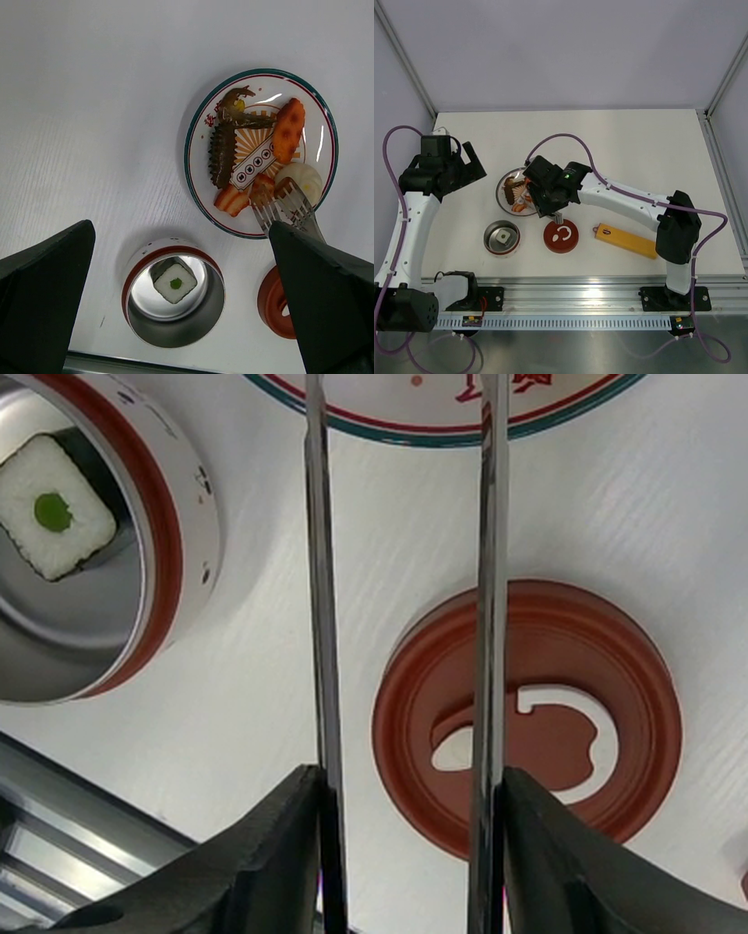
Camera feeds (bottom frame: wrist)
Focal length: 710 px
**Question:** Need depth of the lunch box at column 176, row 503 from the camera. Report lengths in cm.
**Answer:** about 23.4cm

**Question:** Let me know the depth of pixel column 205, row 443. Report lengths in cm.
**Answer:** about 26.5cm

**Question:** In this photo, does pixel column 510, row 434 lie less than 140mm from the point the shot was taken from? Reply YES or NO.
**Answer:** NO

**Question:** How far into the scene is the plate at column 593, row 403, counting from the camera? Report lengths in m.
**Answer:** about 0.213m

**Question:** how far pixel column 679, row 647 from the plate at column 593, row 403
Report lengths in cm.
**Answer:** about 9.4cm

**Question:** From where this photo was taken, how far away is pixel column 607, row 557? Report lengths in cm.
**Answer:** about 24.8cm

